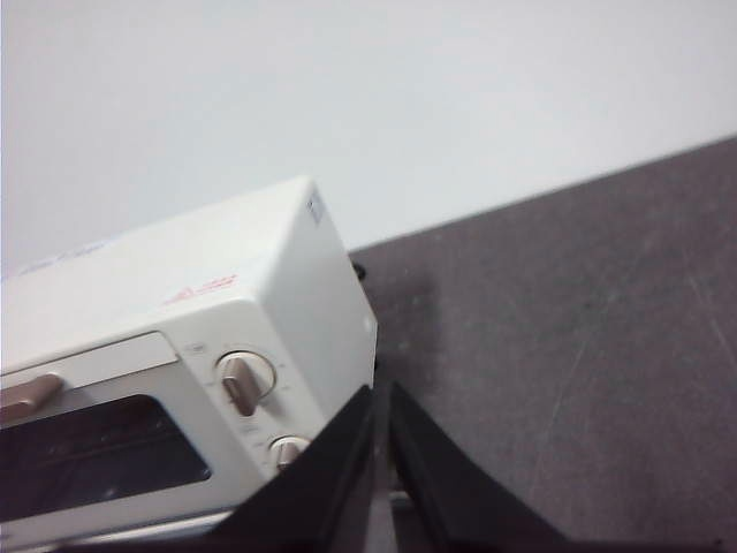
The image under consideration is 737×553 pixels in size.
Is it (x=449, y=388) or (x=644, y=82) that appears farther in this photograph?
(x=644, y=82)

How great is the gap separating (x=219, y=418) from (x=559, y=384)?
0.269 metres

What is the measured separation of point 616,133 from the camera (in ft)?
2.286

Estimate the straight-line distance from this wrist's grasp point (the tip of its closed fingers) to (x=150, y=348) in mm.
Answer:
228

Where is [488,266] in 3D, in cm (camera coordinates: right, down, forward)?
(13.4, -1.0, 62.5)

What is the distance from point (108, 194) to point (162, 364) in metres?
0.559

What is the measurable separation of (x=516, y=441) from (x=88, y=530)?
1.122 feet

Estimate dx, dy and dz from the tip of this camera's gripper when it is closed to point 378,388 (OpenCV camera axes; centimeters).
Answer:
(0.0, 8.1, 38.0)

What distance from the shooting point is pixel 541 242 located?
0.630m

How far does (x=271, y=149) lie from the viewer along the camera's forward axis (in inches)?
28.62

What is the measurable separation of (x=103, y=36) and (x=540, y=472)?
0.706m

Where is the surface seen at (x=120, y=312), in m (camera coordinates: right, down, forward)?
(-0.160, 0.024, 0.325)

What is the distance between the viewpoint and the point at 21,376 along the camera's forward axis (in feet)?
1.052

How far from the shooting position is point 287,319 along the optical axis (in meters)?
0.312

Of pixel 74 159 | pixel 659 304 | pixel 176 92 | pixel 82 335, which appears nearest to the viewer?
pixel 82 335

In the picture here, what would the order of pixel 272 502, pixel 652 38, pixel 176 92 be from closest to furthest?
pixel 272 502
pixel 652 38
pixel 176 92

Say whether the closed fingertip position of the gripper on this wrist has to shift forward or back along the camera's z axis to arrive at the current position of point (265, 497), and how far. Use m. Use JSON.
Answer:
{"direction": "back", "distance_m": 0.048}

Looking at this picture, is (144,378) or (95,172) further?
(95,172)

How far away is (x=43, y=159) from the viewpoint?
2.455ft

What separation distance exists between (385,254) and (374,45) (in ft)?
0.904

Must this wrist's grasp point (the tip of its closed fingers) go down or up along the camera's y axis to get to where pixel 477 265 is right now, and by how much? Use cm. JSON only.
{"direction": "up", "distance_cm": 4.1}

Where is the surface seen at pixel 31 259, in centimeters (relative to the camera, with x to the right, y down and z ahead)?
(-55.3, -2.4, 83.3)

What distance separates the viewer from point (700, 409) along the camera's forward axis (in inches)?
14.46

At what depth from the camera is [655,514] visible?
0.317m

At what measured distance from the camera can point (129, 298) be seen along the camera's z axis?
0.341 metres

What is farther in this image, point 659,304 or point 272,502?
point 659,304

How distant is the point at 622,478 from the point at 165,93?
0.679 meters
